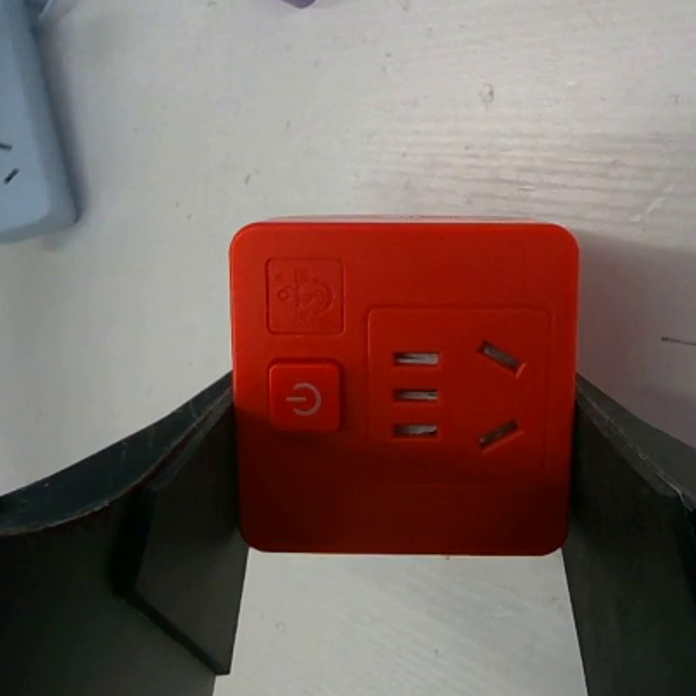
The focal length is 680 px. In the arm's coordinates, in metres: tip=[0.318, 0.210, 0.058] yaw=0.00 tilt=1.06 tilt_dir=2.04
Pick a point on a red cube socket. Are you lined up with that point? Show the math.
Red cube socket: at (404, 349)
Spot straight below the gripper: (508, 369)
Error right in the picture ≈ 0.022 m, after correcting for the viewing angle (in raw pixels, the point is left of the landing spot)
Error up in the picture ≈ 0.009 m
Picture right, in the arm's axes = (cos(yaw), sin(yaw)) = (cos(0.00), sin(0.00)) = (1.000, 0.000)
Picture up, in the arm's axes = (-sin(yaw), cos(yaw)) = (0.000, 1.000)
Move = error right × picture right + error up × picture up = 0.022 × (1.000, 0.000) + 0.009 × (0.000, 1.000) = (0.022, 0.009) m
New position = tip + move = (0.318, 0.210) + (0.022, 0.009) = (0.340, 0.219) m
Length of the move = √(0.022² + 0.009²) = 0.024 m
Lined up (within 0.02 m)? 0.024 ≥ 0.02, so no
